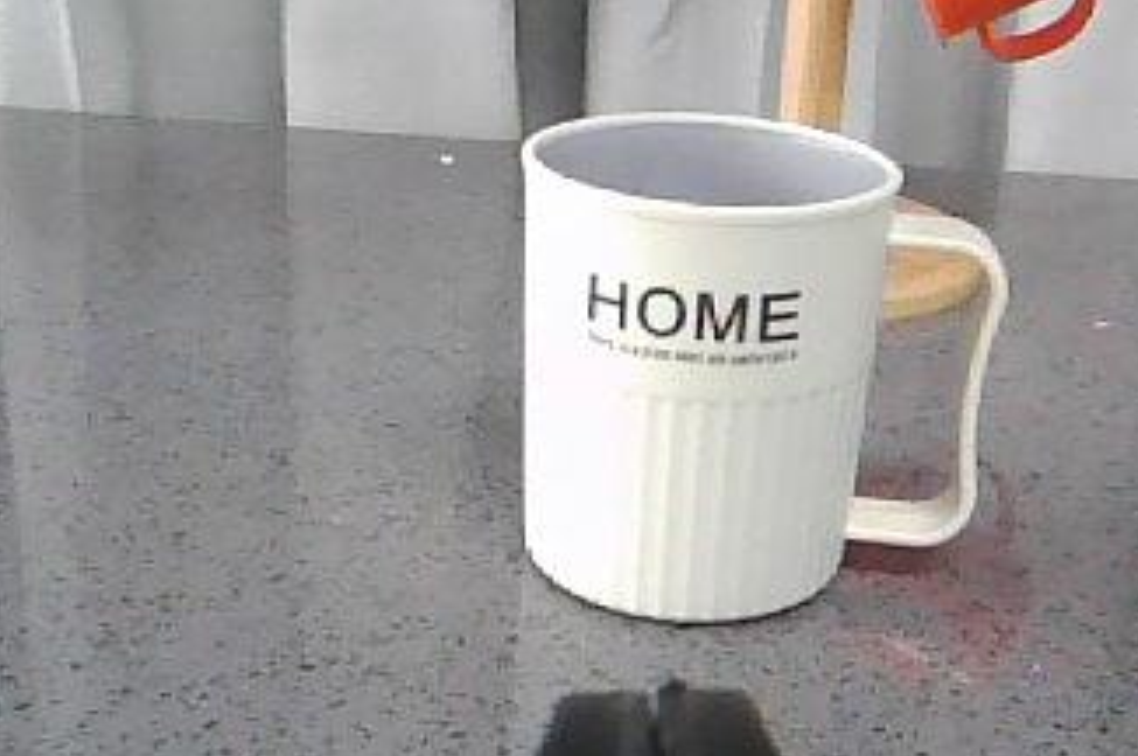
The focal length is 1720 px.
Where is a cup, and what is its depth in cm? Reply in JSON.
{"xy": [702, 246], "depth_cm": 34.1}
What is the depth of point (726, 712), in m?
0.108
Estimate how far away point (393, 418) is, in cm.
48.0
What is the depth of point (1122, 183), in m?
0.746
